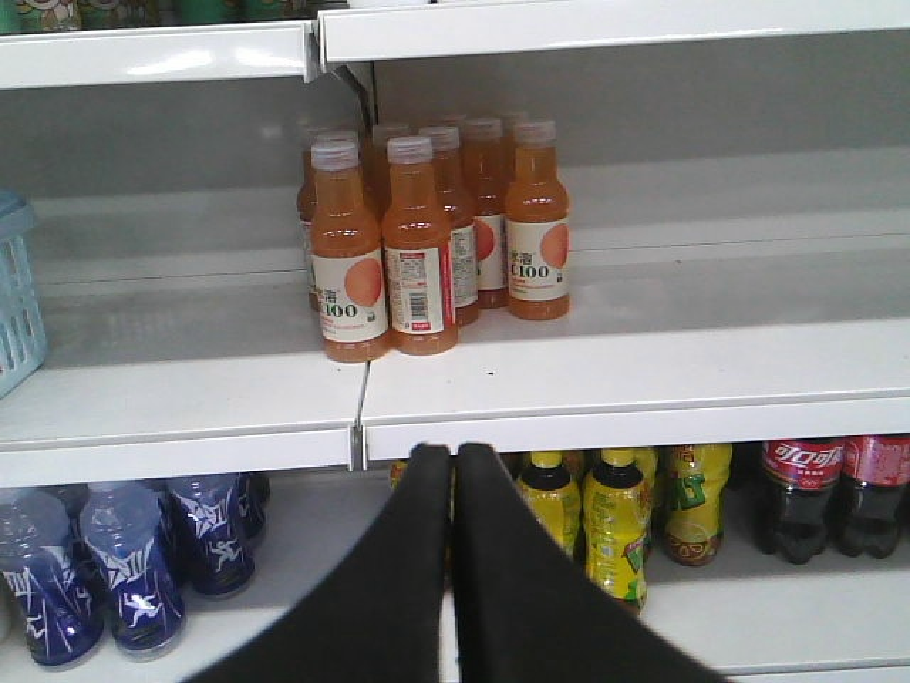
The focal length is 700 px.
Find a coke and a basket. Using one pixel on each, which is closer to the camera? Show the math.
Coke: at (801, 468), depth ≈ 74.6 cm
Basket: at (23, 340), depth ≈ 65.3 cm
Compare the depths: 65.3 < 74.6
Closer: basket
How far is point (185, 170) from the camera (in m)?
0.826
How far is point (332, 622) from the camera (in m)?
0.068
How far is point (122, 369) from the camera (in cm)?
67.5
